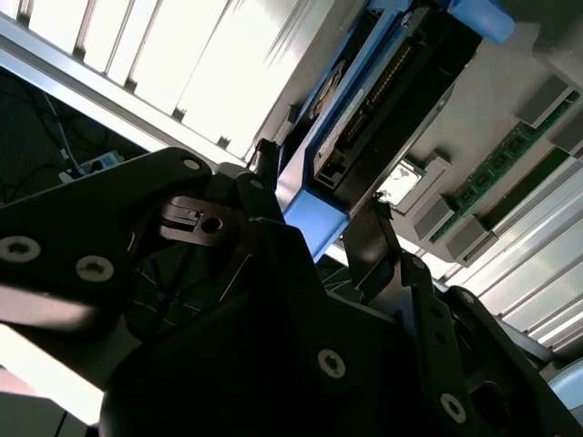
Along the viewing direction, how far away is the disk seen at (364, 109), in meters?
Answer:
0.117
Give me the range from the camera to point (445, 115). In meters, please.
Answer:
0.257
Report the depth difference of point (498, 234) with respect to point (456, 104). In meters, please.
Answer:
0.060
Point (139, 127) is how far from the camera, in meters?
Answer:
0.282
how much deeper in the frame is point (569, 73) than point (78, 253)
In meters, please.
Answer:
0.053
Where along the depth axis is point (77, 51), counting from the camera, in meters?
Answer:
0.257
